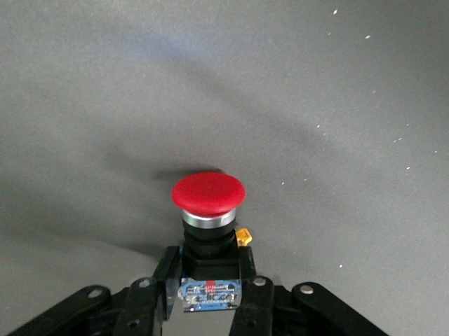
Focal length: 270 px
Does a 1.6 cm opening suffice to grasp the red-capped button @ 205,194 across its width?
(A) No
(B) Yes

(A)

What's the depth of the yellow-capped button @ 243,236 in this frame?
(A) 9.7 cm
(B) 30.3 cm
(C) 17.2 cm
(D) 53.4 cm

(C)

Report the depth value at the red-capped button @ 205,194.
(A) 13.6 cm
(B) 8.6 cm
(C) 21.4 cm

(A)

